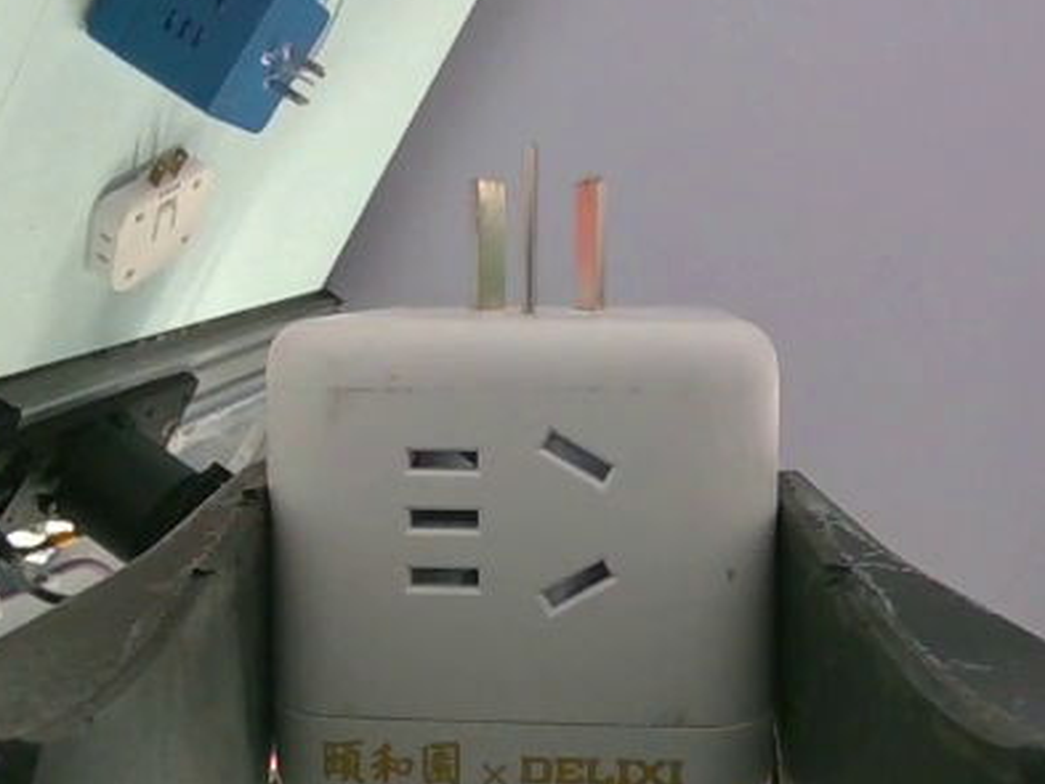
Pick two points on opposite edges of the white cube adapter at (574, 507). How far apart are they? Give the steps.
True size ≈ 5.3 cm
Edges: (272, 507), (775, 507)
Apparent size = 775 - 272 = 503 px
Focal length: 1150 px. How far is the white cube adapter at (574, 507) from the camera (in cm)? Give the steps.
Depth = focal length · true size / apparent size = 1150 · 5.3 / 503 = 12.1 cm
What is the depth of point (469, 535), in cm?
12.1
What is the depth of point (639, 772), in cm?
12.2
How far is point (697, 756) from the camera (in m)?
0.122
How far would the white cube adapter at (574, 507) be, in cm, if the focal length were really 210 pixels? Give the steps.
Depth = focal length · true size / apparent size = 210 · 5.3 / 503 = 2.2 cm
